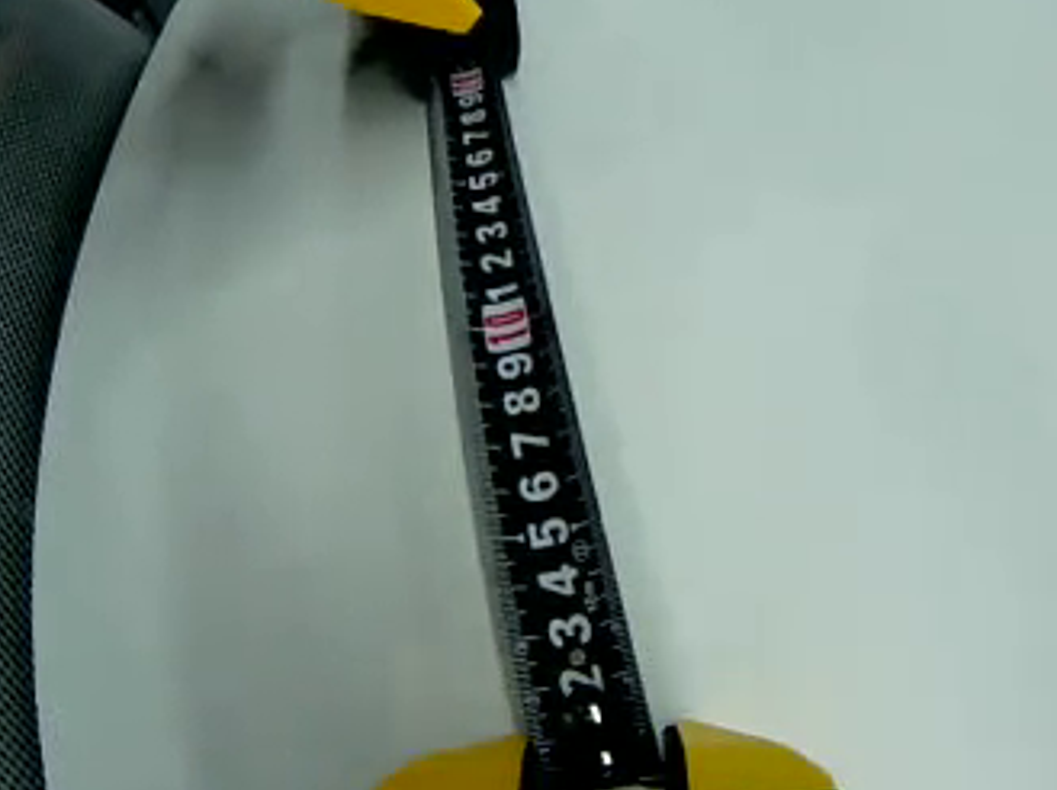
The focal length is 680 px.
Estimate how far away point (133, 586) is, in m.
0.152
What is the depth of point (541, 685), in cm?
11.8
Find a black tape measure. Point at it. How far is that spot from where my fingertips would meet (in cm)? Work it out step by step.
Where the fingertips would meet: at (632, 722), depth ≈ 12.5 cm
Black tape measure: at (576, 685), depth ≈ 11.8 cm
Ahead = object depth - fingertip depth = 11.8 - 12.5 = -0.7 cm
Right of the fingertips ≈ -1.1 cm
Down from the fingertips ≈ -1.1 cm
Total distance = sqrt(ahead^2 + right^2 + down^2) = sqrt((-0.7)^2 + (-1.1)^2 + (-1.1)^2) = 1.7 cm
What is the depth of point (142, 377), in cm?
18.0
